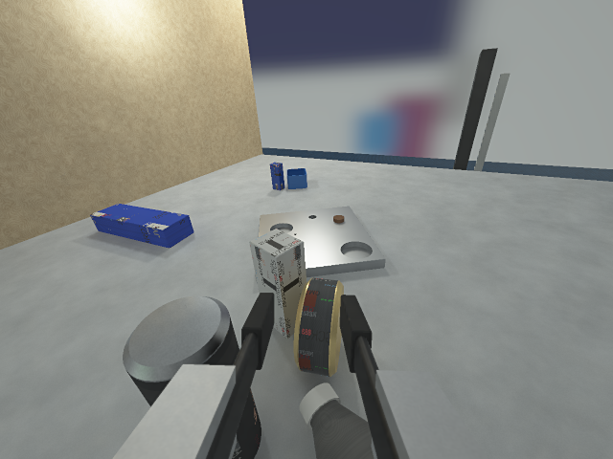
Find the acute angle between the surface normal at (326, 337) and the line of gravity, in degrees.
53
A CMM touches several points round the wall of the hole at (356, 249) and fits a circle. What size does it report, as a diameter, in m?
0.049
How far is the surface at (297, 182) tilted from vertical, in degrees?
0
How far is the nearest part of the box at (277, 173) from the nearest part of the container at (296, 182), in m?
0.008
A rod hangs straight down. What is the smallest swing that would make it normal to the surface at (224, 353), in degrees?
90
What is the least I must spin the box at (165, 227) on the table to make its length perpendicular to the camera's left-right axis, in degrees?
66
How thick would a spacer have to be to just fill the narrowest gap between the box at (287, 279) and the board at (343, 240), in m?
0.045
